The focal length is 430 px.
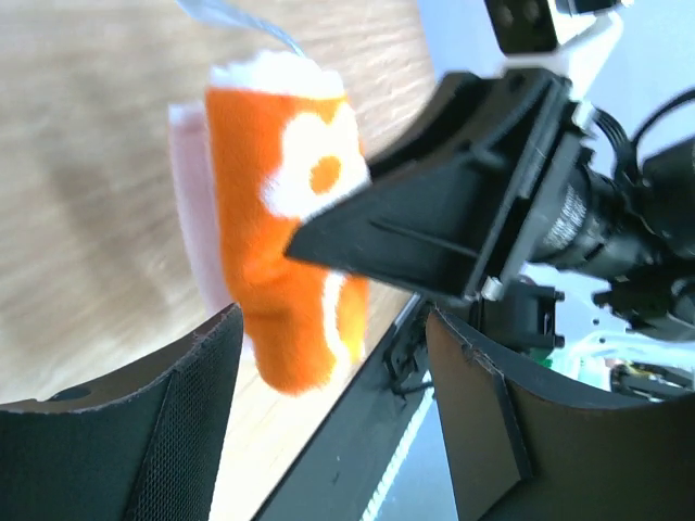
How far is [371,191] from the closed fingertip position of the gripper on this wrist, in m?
0.05

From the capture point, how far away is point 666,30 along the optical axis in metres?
0.50

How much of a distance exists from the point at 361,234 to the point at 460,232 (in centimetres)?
4.5

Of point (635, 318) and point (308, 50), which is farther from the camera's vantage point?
point (308, 50)

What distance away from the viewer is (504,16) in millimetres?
201

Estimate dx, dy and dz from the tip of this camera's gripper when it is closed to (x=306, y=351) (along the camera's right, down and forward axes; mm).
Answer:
(-13, 16, 18)

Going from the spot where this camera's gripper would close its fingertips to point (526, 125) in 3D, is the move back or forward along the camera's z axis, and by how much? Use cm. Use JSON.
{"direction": "forward", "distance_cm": 1.9}

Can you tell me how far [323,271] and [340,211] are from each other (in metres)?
0.03

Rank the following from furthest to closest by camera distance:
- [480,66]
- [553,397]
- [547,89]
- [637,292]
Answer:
1. [480,66]
2. [637,292]
3. [547,89]
4. [553,397]

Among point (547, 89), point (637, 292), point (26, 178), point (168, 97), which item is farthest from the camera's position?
point (168, 97)

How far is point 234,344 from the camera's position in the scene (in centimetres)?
13.3

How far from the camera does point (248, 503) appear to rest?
0.30 meters

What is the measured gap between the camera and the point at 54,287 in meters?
0.21

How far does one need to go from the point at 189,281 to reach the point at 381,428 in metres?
0.26

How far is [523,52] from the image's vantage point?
0.662ft

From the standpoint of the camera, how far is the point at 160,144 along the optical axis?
26.2 cm

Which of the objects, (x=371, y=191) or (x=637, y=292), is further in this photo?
(x=637, y=292)

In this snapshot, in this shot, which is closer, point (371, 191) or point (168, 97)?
point (371, 191)

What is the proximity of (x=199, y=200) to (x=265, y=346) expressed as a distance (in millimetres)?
62

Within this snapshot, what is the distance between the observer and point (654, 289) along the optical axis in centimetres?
24.2

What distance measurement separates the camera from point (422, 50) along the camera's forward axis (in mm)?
591

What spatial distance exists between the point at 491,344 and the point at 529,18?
163 mm

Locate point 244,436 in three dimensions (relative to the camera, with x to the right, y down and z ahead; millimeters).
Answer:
(-73, 122, 299)

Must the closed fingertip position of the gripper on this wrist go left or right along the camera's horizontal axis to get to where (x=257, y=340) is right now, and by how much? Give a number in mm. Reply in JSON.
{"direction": "left", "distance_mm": 33}

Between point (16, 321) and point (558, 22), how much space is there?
0.28m

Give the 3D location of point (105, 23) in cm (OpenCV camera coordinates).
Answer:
(-13.8, -13.6, 24.0)

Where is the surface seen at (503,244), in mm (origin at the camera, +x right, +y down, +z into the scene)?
(68, -8, 187)
